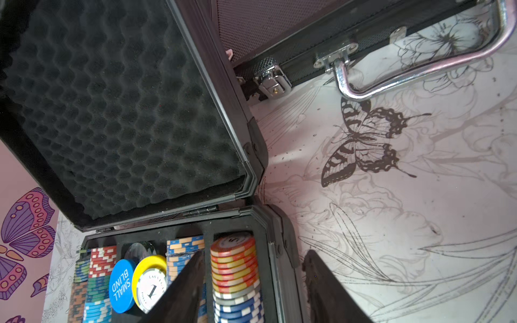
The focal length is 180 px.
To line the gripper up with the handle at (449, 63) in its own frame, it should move 138 mm to the right and 87 mm up.
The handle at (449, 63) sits 182 mm from the gripper's fingertips.
